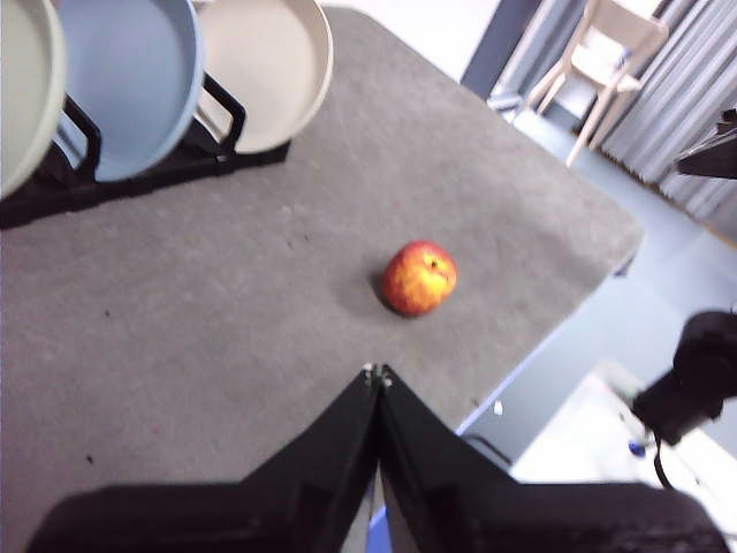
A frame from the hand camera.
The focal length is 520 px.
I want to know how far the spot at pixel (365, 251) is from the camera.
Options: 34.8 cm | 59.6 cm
59.6 cm
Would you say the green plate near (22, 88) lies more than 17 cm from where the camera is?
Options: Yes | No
Yes
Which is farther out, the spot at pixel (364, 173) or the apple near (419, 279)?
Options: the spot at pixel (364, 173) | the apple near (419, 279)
the spot at pixel (364, 173)
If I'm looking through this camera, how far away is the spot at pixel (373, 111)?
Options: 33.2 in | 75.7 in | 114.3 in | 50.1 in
33.2 in
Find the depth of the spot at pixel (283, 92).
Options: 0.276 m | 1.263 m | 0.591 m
0.591 m
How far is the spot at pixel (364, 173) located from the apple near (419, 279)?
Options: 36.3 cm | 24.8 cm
24.8 cm
